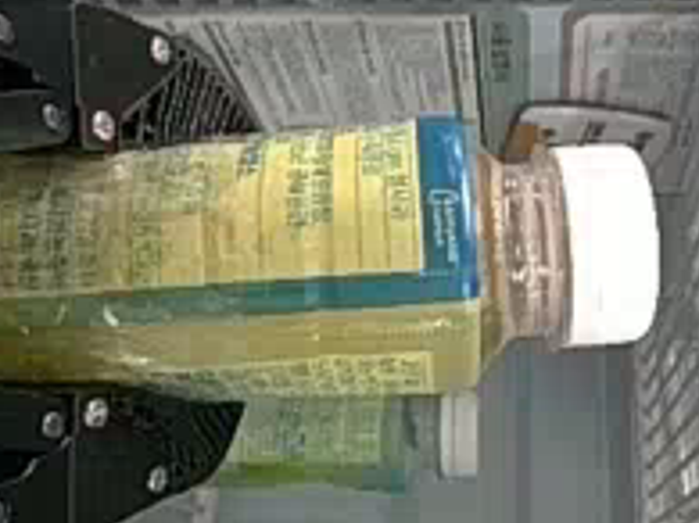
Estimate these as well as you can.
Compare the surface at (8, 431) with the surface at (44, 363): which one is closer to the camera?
Should be the surface at (8, 431).

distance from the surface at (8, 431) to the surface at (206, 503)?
Looks like 40.9 centimetres.

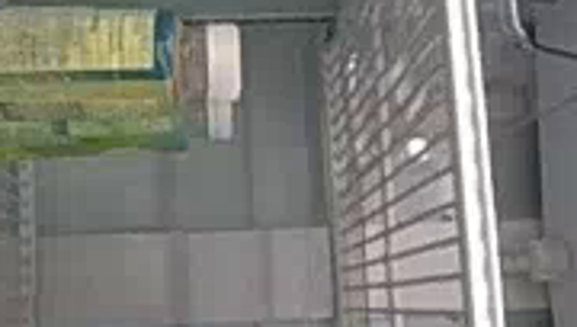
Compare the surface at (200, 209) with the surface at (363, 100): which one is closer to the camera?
Should be the surface at (363, 100).

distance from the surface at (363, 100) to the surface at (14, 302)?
Looks like 33.9 centimetres.

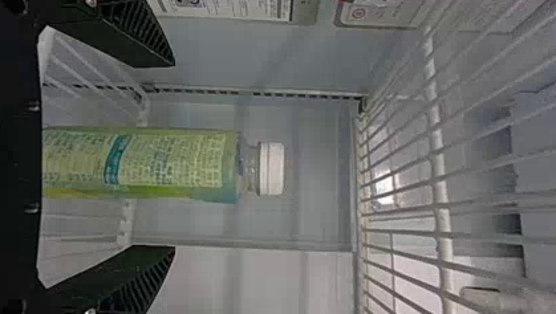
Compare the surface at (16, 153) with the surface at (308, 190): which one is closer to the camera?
Should be the surface at (16, 153).

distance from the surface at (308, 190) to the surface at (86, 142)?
Looks like 24.7 centimetres.

